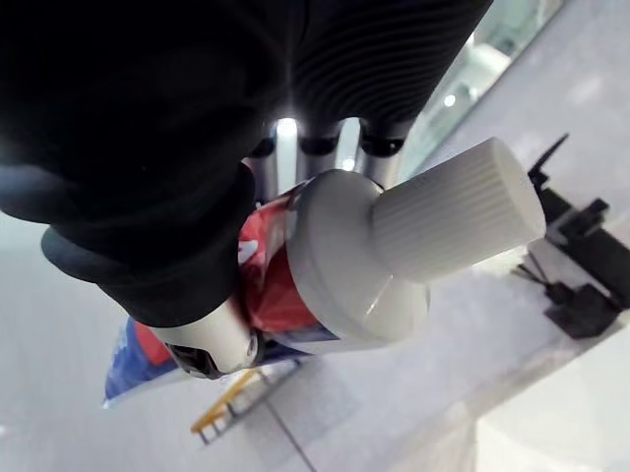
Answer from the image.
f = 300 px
| white ribbed screw cap (x, y) | 459,216 |
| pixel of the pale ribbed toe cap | pale ribbed toe cap not visible |
| depth of the spot at pixel 285,210 | 10 cm |
